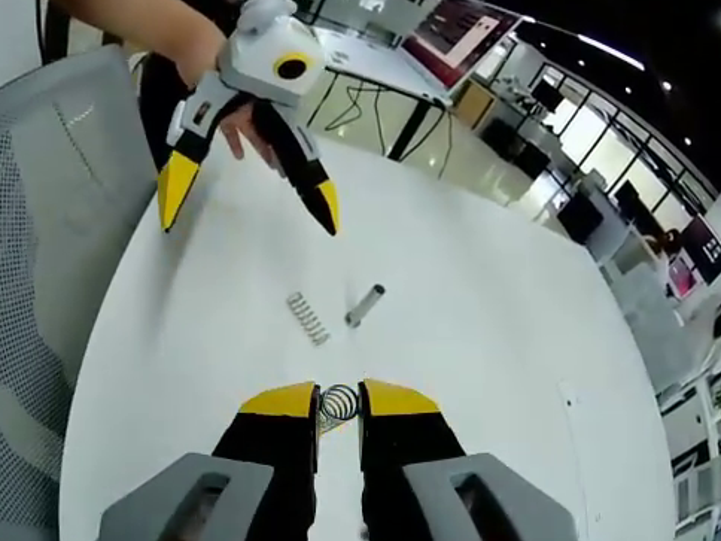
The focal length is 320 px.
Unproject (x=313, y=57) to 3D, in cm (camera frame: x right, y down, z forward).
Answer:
(-3.1, -15.8, 19.4)

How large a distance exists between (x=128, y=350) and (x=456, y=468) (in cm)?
23.7

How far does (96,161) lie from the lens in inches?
7.96

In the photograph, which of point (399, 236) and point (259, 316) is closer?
point (259, 316)

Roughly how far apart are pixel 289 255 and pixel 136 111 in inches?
9.43

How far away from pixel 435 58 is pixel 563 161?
5.461m

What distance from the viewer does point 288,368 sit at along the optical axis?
24.7 centimetres

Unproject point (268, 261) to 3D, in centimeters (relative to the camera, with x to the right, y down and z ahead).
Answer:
(-9.2, -0.9, 30.8)

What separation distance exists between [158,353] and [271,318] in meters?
0.105

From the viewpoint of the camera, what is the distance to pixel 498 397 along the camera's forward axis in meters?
0.327

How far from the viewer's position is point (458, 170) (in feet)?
10.297

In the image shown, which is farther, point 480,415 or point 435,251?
point 435,251

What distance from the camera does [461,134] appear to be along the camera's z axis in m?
4.221

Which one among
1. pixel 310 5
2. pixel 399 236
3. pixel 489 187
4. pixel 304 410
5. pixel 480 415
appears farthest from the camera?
pixel 310 5

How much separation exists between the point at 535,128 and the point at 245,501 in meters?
5.730

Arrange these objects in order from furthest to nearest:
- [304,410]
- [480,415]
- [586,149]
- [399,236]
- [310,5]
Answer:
[586,149]
[310,5]
[399,236]
[480,415]
[304,410]

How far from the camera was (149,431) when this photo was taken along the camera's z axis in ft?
0.532

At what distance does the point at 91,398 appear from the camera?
0.492 feet

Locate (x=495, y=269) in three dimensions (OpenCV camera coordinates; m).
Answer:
(0.231, 0.000, 0.507)

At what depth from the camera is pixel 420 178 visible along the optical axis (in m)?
0.598

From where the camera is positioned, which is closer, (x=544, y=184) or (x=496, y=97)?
(x=496, y=97)

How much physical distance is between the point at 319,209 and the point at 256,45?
0.490 ft

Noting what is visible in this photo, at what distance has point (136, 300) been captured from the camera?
0.215m
